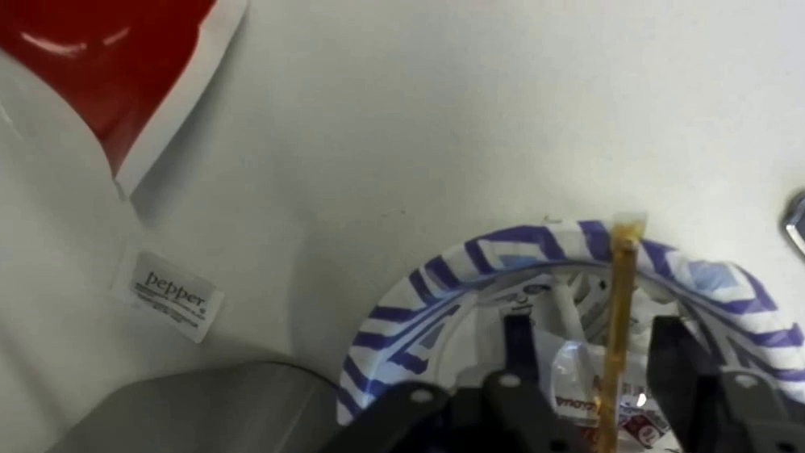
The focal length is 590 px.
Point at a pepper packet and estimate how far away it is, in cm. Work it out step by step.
Pixel: (172, 295)
Edge pixels: (119, 269), (214, 318)
Size in pixels = √((214 - 119)² + (318 - 269)²) = 107 px
True size ≈ 3.7 cm
Distance from the camera = focal length · true size / size in pixels = 590 · 3.7 / 107 = 20.4 cm
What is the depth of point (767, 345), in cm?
16.3
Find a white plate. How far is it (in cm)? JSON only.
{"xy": [456, 274], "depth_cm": 16.3}
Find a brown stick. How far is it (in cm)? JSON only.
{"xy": [619, 315], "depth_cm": 15.8}
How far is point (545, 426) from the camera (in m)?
0.103
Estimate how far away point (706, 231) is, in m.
0.188
